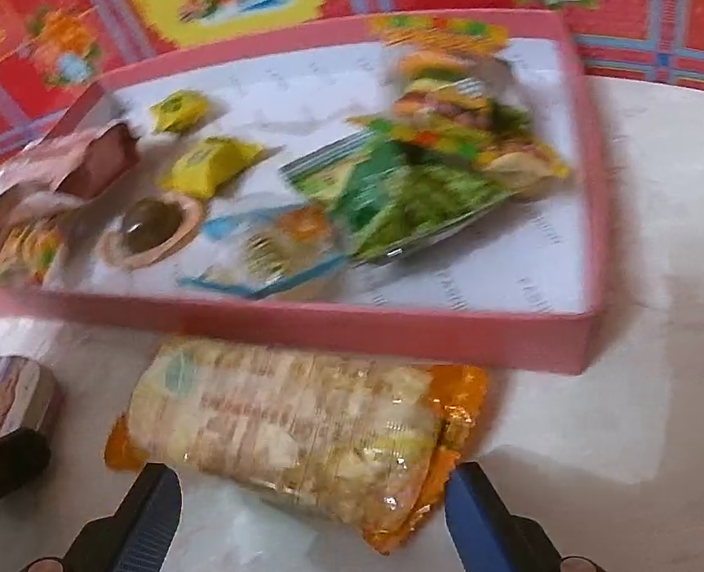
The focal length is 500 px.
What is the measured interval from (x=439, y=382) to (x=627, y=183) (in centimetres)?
11.5

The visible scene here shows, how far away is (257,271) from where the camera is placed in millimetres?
143

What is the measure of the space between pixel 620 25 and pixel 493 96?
0.353 feet

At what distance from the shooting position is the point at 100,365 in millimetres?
176

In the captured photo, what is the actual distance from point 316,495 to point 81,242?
184mm

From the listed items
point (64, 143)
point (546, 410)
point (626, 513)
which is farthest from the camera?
point (64, 143)

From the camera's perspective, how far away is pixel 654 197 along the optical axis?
163mm

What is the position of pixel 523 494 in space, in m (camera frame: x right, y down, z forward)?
(0.045, 0.053, 0.116)

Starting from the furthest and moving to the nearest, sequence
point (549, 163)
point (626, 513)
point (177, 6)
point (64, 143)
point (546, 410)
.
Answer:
1. point (177, 6)
2. point (64, 143)
3. point (549, 163)
4. point (546, 410)
5. point (626, 513)

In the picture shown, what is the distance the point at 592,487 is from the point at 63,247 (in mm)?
234

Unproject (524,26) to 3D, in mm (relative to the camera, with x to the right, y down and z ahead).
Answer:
(83, -125, 207)

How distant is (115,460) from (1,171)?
0.503 ft

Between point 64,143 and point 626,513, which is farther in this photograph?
point 64,143

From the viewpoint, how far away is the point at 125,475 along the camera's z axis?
145 millimetres

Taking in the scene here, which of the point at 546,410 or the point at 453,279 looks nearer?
the point at 546,410

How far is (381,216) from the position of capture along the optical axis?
14.1cm

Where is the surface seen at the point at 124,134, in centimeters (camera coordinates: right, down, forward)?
(-11.1, -7.8, 22.4)

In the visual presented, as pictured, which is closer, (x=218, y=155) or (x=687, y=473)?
(x=687, y=473)

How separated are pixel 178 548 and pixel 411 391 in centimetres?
8.3

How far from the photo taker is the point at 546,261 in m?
0.155

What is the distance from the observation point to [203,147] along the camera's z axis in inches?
8.24

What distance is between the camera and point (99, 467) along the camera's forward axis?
149mm

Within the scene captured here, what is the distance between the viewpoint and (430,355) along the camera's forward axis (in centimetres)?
13.5
